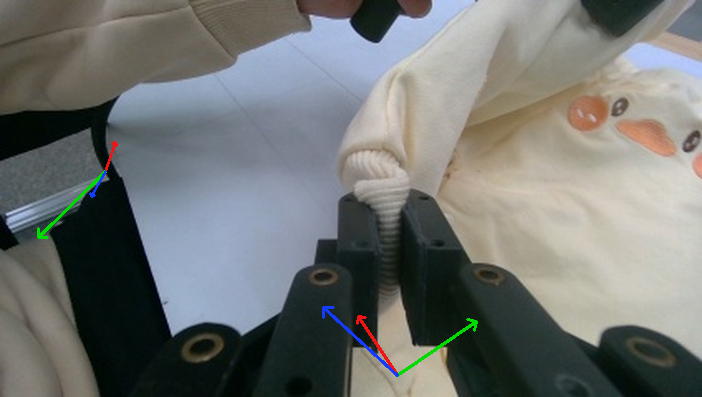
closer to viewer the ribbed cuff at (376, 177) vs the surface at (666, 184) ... the ribbed cuff at (376, 177)
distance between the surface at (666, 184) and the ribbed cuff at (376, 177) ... 23.9 centimetres
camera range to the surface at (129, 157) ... 28.4 centimetres
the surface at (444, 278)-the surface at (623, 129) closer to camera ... the surface at (444, 278)
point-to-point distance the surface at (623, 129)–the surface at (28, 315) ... 42.8 centimetres
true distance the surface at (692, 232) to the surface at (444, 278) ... 22.4 centimetres
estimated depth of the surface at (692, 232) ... 20.9 centimetres
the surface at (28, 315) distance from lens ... 24.0 centimetres
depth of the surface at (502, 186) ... 22.8 centimetres
